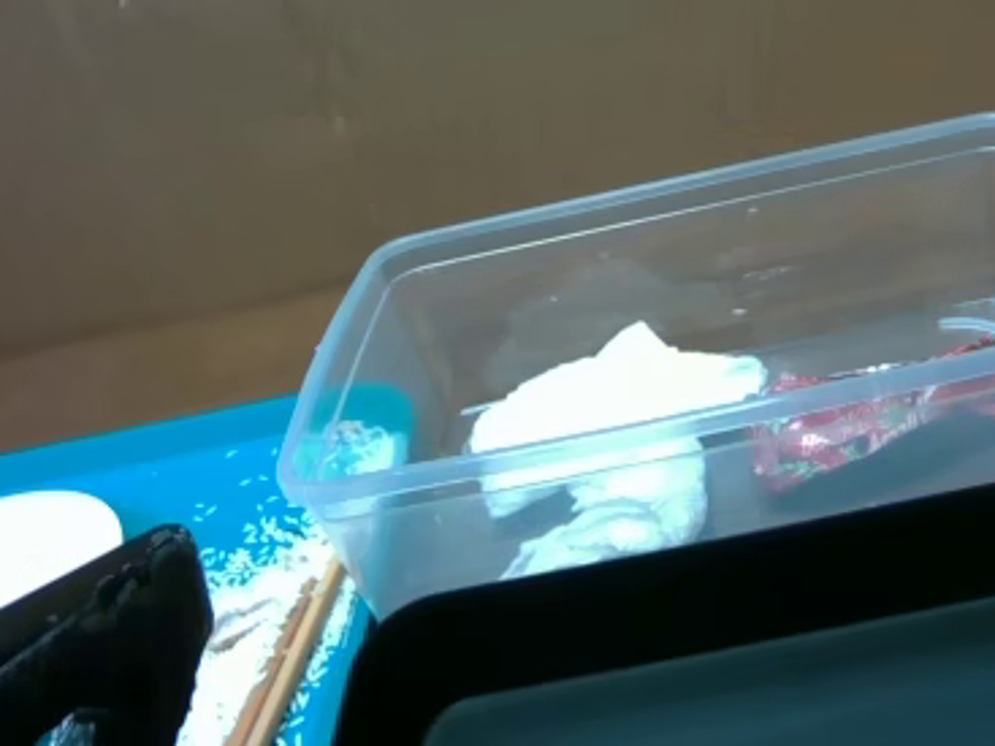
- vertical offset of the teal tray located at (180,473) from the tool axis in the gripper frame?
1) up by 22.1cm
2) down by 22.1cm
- 2
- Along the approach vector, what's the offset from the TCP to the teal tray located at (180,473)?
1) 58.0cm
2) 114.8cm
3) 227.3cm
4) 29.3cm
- 4
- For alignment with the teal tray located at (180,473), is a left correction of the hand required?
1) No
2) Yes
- 2
